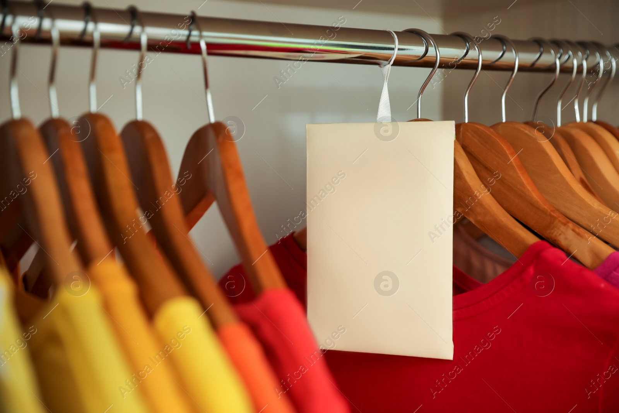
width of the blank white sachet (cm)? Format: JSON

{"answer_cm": 9.8}

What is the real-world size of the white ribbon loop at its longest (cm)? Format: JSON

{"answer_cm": 6.5}

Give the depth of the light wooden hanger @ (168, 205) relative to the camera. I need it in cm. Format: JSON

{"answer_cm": 36.6}

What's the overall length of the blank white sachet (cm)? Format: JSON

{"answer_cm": 15.7}

